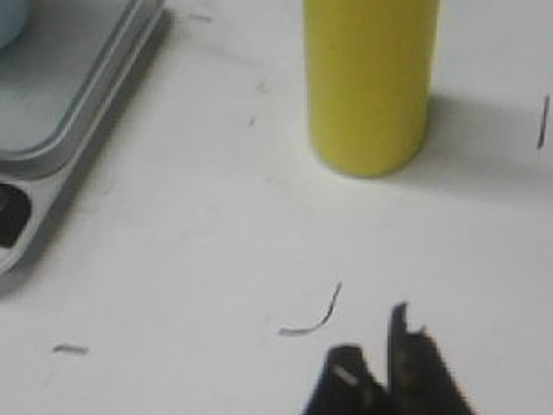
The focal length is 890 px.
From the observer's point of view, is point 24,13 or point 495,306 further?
point 24,13

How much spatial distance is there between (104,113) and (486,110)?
20.5 centimetres

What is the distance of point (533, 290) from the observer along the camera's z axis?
41.9 cm

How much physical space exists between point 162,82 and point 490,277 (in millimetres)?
211

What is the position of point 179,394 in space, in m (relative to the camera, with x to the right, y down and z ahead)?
(-0.041, 0.080, 0.398)

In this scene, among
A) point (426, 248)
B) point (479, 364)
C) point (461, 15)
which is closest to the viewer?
point (479, 364)

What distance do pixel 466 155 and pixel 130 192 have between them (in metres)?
0.175

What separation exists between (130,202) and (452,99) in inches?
7.21

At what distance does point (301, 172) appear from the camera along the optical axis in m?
0.466

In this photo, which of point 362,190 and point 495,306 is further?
point 362,190

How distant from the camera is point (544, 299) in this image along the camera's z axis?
1.364 feet

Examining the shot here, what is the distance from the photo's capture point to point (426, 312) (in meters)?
0.415

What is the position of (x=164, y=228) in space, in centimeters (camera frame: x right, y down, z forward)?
(-5.4, 1.0, 44.8)

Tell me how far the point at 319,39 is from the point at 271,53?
0.123 m

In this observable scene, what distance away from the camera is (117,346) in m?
0.412

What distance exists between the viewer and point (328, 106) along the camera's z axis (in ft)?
1.403

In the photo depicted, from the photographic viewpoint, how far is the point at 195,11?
1.765 feet

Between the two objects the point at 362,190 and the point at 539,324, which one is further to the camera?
the point at 362,190

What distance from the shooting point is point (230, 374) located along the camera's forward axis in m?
0.402

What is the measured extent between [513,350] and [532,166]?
0.109 meters

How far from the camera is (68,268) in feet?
1.433

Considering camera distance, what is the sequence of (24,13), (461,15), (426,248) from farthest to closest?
(461,15) > (24,13) > (426,248)

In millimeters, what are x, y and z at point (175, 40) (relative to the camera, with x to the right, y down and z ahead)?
(-58, -96, 524)
